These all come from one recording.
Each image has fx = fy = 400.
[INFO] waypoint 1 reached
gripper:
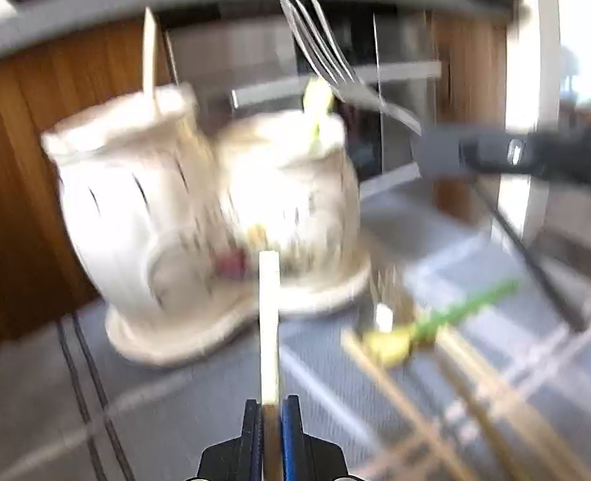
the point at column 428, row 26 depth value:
29.5 inches
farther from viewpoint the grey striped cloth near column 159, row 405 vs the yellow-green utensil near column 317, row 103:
the yellow-green utensil
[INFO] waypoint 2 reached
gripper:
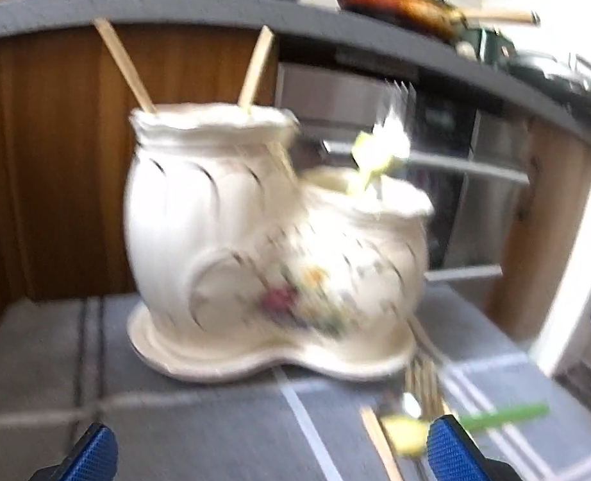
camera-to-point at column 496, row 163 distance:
28.5 inches
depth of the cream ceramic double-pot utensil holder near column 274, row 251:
7.5 inches
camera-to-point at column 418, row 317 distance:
12.9 inches
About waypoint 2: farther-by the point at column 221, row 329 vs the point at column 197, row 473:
1.6 inches
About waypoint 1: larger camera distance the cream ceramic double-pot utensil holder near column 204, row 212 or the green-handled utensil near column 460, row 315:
the green-handled utensil
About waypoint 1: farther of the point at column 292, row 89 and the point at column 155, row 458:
the point at column 292, row 89
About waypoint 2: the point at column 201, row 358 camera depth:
8.2 inches
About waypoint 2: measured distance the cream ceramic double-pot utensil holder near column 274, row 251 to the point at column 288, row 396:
3.7 inches
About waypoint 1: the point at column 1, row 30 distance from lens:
11.4 inches
